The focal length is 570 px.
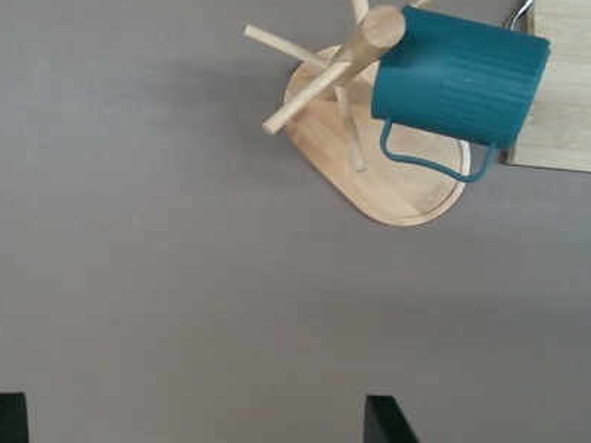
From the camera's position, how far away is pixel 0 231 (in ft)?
1.988

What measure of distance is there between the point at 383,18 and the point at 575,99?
1.240 ft

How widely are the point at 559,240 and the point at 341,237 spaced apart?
9.34 inches

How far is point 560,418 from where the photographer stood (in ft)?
2.219

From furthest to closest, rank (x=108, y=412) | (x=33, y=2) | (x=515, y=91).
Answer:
(x=108, y=412) → (x=33, y=2) → (x=515, y=91)

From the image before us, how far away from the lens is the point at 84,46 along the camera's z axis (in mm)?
593

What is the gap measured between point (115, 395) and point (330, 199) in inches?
12.97

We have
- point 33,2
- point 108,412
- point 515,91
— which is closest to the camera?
point 515,91

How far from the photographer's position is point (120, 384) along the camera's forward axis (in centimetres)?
63.4

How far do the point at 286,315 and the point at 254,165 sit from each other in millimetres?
171

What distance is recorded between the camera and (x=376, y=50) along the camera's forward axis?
0.344m

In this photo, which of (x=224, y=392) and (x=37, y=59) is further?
(x=224, y=392)

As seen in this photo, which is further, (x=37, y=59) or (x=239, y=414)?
(x=239, y=414)

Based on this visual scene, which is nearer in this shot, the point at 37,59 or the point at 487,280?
the point at 37,59

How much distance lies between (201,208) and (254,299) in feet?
0.385

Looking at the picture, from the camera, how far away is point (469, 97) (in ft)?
1.230

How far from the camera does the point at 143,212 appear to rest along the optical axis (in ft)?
2.023

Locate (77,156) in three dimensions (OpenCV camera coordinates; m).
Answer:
(-0.240, -0.071, 0.604)

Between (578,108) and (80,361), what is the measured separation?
60.4 centimetres

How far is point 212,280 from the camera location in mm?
630

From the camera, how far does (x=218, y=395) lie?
0.644 m

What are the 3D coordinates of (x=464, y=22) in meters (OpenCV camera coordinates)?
(0.108, -0.128, 0.377)

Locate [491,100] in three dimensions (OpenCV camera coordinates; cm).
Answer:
(12.2, -7.6, 37.3)
